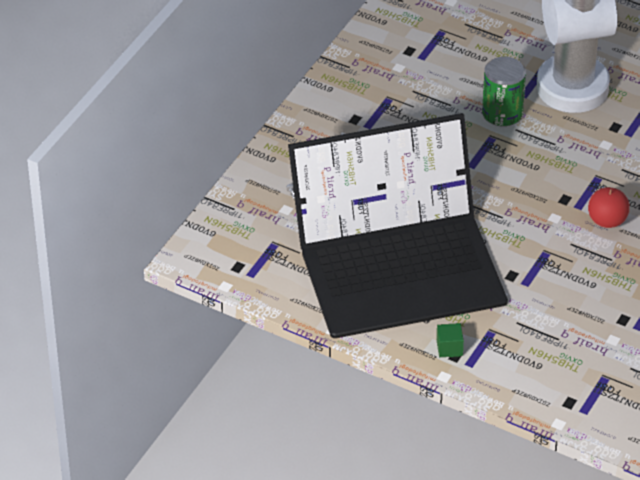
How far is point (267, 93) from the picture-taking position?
215.88 inches

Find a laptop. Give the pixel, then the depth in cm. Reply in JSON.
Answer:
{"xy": [392, 226], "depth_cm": 478.5}

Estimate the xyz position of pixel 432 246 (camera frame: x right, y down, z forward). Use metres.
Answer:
(0.193, 0.011, 4.764)

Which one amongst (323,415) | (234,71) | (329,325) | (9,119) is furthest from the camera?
(9,119)

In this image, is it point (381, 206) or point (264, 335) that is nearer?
point (381, 206)

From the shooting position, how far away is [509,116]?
4.967m

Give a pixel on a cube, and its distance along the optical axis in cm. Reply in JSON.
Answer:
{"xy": [449, 340], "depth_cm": 457.8}

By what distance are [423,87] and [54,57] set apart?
5.161ft

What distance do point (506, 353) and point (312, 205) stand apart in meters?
0.427

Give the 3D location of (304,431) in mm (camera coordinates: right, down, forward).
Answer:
(-31, 388, 5626)

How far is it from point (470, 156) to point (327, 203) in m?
0.330

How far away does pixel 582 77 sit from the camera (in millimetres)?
4986

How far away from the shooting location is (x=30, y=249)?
5981 mm

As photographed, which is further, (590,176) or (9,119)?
(9,119)

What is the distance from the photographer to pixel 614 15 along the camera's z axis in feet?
16.022

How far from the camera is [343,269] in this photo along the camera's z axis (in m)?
4.728

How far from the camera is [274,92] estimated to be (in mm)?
5514

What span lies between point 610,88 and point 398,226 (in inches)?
21.29

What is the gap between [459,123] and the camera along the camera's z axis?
4.752 metres
